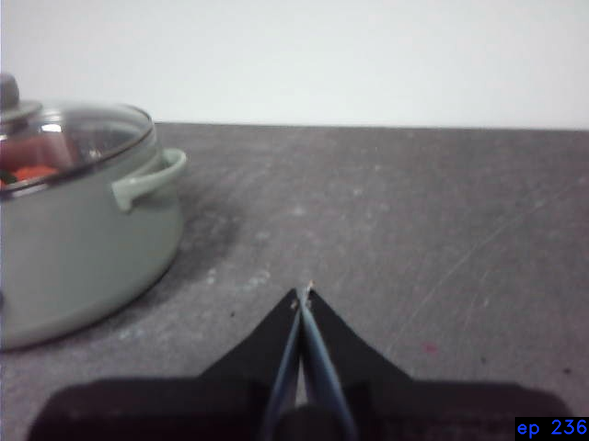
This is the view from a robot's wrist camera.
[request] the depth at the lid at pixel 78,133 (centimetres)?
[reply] 43.5
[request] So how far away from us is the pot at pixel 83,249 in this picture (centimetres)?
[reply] 30.3
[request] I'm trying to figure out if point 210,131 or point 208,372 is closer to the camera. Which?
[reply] point 208,372
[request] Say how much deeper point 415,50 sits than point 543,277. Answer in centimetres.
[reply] 32.2
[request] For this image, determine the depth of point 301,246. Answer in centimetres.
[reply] 43.7
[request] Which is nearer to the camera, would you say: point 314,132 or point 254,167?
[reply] point 254,167
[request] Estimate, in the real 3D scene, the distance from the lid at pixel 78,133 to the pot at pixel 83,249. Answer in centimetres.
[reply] 18.9
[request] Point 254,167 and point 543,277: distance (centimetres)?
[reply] 41.1
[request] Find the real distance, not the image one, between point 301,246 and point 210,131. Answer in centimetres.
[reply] 45.8
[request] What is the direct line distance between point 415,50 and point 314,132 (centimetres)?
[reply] 21.6
